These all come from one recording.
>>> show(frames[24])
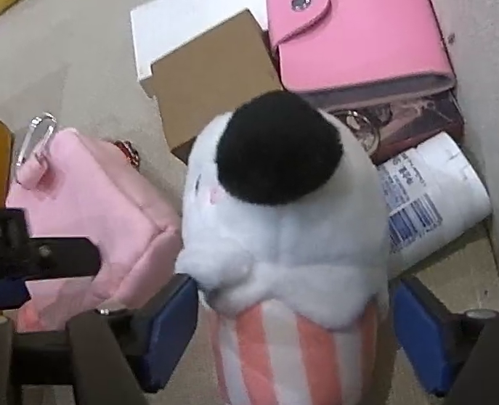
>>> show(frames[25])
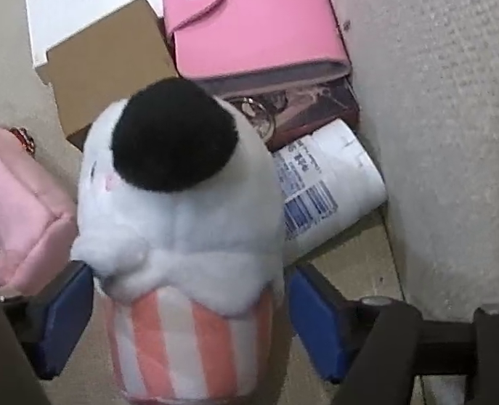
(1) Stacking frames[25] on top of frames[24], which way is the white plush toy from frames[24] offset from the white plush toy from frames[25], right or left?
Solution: right
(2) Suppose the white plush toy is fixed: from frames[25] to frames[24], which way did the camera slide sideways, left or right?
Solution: left
